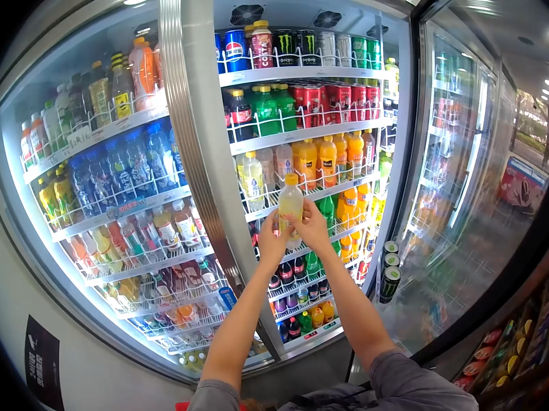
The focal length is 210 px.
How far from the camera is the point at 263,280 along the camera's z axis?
42.7 cm

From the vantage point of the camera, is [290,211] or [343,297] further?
[290,211]

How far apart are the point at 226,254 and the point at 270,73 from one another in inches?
19.25

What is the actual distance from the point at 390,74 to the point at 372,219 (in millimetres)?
764

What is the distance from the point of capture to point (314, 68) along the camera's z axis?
52.3 centimetres

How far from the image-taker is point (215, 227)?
46.4 centimetres

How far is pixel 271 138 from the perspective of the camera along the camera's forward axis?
58.6 cm

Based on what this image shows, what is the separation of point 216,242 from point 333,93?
632mm

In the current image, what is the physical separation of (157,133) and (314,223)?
48.6 centimetres

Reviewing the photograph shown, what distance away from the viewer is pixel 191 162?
1.236ft

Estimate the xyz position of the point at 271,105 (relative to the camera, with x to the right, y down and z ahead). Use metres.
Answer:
(-0.013, -0.294, 0.574)

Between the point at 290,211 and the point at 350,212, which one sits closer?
the point at 290,211

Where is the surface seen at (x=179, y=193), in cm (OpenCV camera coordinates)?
(-27.5, -3.2, 57.2)

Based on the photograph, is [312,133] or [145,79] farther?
[312,133]

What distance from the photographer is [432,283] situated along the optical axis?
3.041 ft

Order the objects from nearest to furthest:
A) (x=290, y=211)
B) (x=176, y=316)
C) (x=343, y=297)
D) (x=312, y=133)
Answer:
(x=343, y=297)
(x=290, y=211)
(x=312, y=133)
(x=176, y=316)

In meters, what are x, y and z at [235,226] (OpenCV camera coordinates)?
(-0.100, 0.053, 0.534)

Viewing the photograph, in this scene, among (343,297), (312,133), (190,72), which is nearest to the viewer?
(190,72)

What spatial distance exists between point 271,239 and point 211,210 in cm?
14.6

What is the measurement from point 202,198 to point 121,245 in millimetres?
459

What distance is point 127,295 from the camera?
689 millimetres

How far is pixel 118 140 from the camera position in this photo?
1.541ft

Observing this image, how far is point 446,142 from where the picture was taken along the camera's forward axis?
105.8 cm
